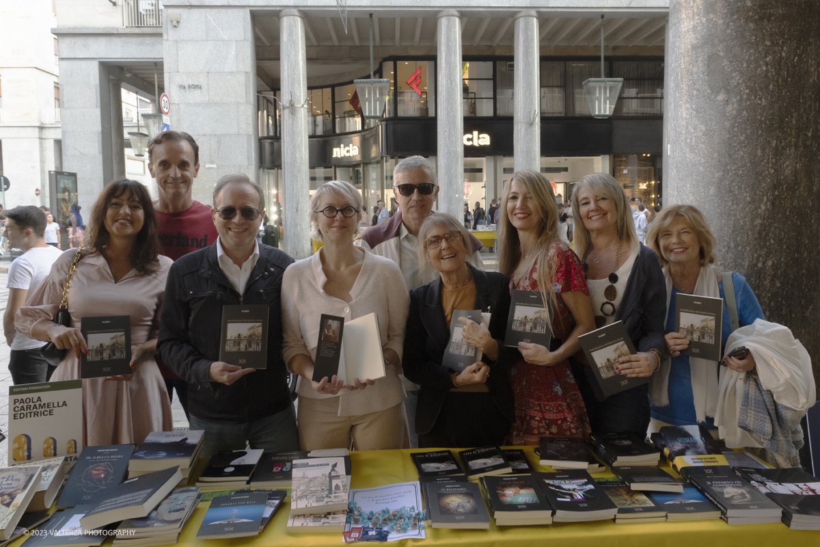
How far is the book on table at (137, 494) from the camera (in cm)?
197.4
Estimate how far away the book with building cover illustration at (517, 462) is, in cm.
243.8
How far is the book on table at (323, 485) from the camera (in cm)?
209.6
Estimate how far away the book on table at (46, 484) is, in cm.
218.6
